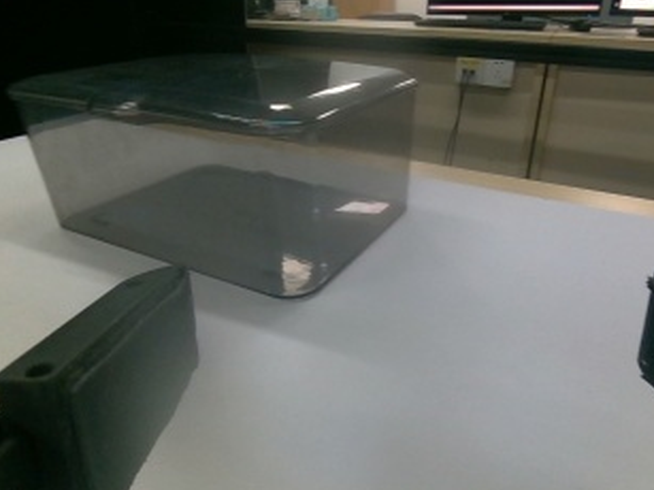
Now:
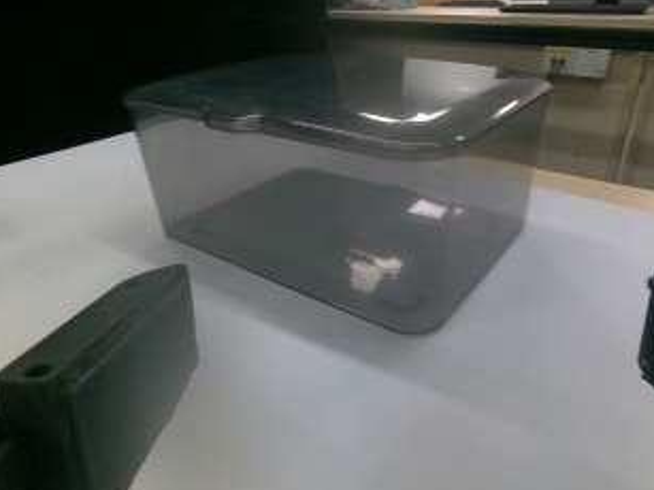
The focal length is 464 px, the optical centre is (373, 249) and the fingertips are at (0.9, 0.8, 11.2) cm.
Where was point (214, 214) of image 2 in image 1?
[112, 206]
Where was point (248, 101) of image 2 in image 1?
[130, 90]
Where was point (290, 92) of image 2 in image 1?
[173, 83]
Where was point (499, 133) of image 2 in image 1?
[368, 119]
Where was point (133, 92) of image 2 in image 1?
[18, 84]
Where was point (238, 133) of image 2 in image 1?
[122, 120]
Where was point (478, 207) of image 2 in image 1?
[358, 189]
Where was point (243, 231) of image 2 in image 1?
[137, 217]
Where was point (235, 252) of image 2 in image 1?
[131, 238]
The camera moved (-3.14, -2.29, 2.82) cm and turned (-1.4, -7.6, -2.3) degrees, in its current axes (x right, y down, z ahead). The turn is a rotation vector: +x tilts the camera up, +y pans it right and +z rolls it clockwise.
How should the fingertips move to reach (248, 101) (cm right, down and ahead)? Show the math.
In image 1: (130, 90)
Lens distortion: small
With the camera's turn undone = (130, 90) rotated by (1.4, 7.6, 2.3) degrees = (208, 79)
Parallax in x = 208 - 248 = -40 px
Pixels from centre = 208 - 373 = -165 px
Depth = (focal length · move right - pixels from centre · move ahead) / parallax = (464 · (-3.14) - (-165) · 2.82) / (-40) = (-1456.96 - (-465.3)) / (-40) = -991.66 / (-40) = 24.8 cm
Right of the camera = (x - centre x) · depth / focal length = (248 - 373) · 24.8 / 464 = -6.7 cm
Down from the camera = (y - centre y) · depth / focal length = (101 - 249) · 24.8 / 464 = -7.9 cm
Offset = (right, down, depth) - fingertips = (-6.7, -7.9, 24.8) - (0.9, 0.8, 11.2) = (-7.6, -8.7, 13.6) cm
If I closed now, would that point be between the fingertips? no
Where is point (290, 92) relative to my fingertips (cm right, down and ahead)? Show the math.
In image 1: (173, 83)
Lens distortion: small
With the camera's turn undone = (173, 83) rotated by (1.4, 7.6, 2.3) degrees = (248, 72)
Parallax in x = 248 - 290 = -42 px
Pixels from centre = 248 - 373 = -125 px
Depth = (focal length · move right - pixels from centre · move ahead) / parallax = (464 · (-3.14) - (-125) · 2.82) / (-42) = (-1456.96 - (-352.5)) / (-42) = -1104.46 / (-42) = 26.3 cm
Right of the camera = (x - centre x) · depth / focal length = (290 - 373) · 26.3 / 464 = -4.7 cm
Down from the camera = (y - centre y) · depth / focal length = (92 - 249) · 26.3 / 464 = -8.9 cm
Offset = (right, down, depth) - fingertips = (-4.7, -8.9, 26.3) - (0.9, 0.8, 11.2) = (-5.6, -9.7, 15.1) cm
If I closed now, would that point be between the fingertips? no
